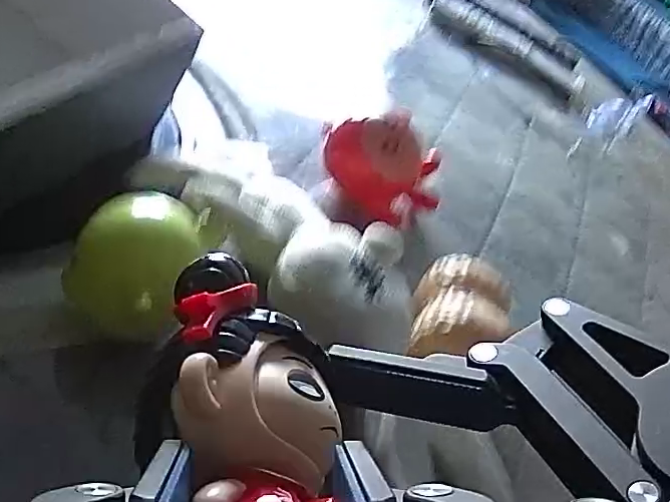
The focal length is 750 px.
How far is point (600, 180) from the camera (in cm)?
50.7
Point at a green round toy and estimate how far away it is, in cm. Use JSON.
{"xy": [127, 260], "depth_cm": 23.3}
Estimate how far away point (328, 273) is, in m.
0.24
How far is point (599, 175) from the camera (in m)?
0.51
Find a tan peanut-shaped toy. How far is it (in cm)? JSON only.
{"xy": [461, 296], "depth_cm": 28.4}
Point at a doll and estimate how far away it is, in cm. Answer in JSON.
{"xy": [239, 382], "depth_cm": 15.0}
